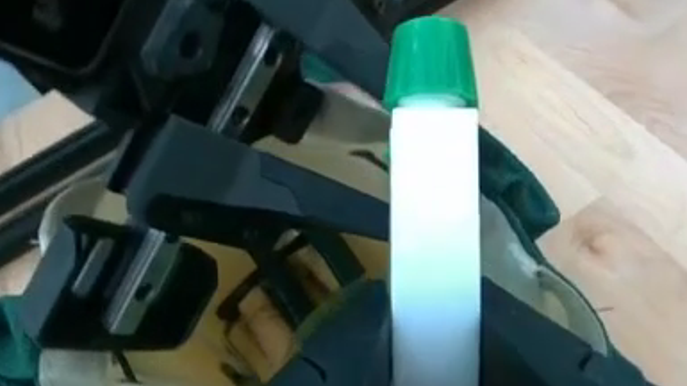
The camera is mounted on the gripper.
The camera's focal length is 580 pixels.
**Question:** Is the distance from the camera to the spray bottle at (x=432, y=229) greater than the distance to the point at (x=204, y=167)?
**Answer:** no

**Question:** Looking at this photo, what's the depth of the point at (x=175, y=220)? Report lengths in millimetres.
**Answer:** 145 mm

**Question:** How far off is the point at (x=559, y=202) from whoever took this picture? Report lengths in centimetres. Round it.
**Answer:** 30 cm

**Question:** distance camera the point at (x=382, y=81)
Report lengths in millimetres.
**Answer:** 133 mm

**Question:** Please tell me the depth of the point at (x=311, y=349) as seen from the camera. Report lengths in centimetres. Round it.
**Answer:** 8 cm

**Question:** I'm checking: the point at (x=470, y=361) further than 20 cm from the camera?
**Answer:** no

